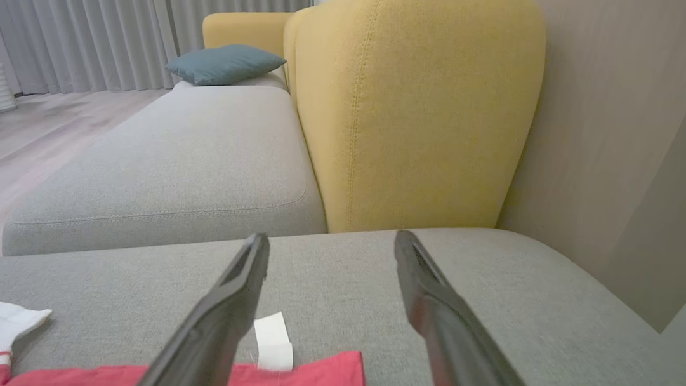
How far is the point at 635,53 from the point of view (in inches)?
14.78

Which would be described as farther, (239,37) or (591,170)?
(239,37)

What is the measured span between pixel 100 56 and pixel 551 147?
12.997 feet

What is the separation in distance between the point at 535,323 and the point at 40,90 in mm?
4474

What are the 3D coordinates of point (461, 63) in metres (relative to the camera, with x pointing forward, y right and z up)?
(0.429, 0.154, 0.169)

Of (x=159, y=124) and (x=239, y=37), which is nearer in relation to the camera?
(x=159, y=124)

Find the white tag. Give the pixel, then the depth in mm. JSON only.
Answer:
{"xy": [273, 343], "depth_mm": 240}

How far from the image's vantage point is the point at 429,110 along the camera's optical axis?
1.470 ft

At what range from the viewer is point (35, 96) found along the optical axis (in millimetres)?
2961

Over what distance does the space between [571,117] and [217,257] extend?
515 mm

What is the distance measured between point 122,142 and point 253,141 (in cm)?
30.7

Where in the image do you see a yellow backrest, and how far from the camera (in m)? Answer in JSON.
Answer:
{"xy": [415, 102], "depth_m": 0.441}

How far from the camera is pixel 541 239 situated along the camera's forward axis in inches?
20.13

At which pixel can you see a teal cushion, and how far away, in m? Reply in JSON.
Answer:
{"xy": [225, 63], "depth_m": 1.489}

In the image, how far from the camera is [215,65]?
4.798ft

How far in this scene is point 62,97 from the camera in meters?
2.887

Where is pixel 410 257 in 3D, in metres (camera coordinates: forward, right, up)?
(0.094, 0.020, -0.019)

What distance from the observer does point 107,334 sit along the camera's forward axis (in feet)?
0.783

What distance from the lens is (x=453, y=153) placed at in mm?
484

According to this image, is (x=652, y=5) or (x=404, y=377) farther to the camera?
(x=652, y=5)
